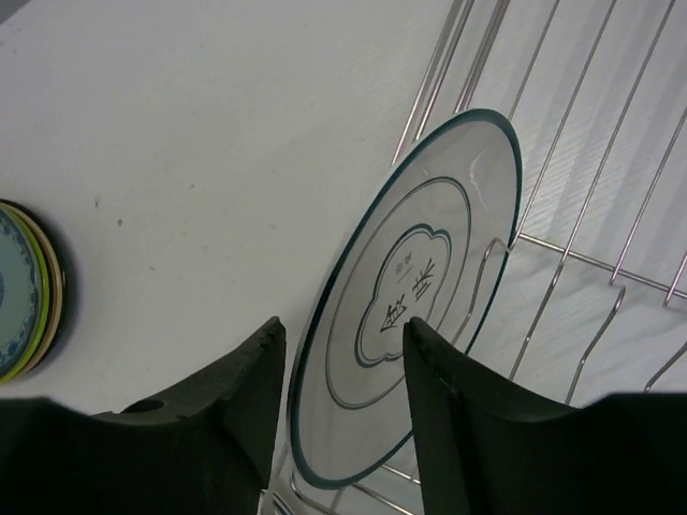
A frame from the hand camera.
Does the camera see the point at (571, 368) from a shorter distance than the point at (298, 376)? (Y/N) N
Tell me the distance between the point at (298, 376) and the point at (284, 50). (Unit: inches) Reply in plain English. They're about 10.1in apart.
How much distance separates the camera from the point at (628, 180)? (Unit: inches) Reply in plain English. Roughly 10.2in.
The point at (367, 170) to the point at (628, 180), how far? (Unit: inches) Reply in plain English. 6.5in or so.
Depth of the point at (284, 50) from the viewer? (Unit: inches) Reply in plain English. The camera is 12.0in from the point at (284, 50).
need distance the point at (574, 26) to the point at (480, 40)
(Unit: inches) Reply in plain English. Close to 2.3in.
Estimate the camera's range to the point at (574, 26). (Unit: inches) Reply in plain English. Depth: 10.5in.
